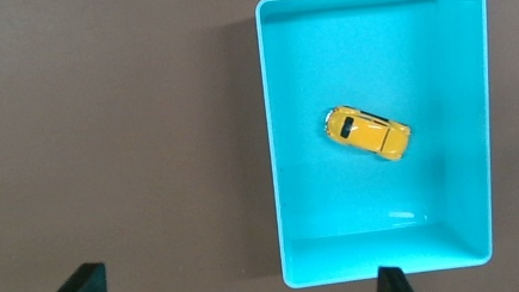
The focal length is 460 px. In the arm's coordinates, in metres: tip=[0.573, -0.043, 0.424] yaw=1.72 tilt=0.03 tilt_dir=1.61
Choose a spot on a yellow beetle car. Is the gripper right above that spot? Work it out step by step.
Yellow beetle car: pixel (357, 128)
Spot straight below the gripper: (252, 116)
Error right in the picture ≈ 0.125 m
Error up in the picture ≈ -0.012 m
Picture right, in the arm's axes = (cos(yaw), sin(yaw)) = (cos(1.72), sin(1.72)) = (-0.149, 0.989)
Picture up, in the arm's axes = (-sin(yaw), cos(yaw)) = (-0.989, -0.149)
Move = error right × picture right + error up × picture up = 0.125 × (-0.149, 0.989) + (-0.012) × (-0.989, -0.149) = (-0.007, 0.125) m
New position = tip + move = (0.573, -0.043) + (-0.007, 0.125) = (0.566, 0.082) m
Length of the move = √((-0.007)² + 0.125²) = 0.125 m
Lined up (within 0.02 m)? 0.125 ≥ 0.02, so no
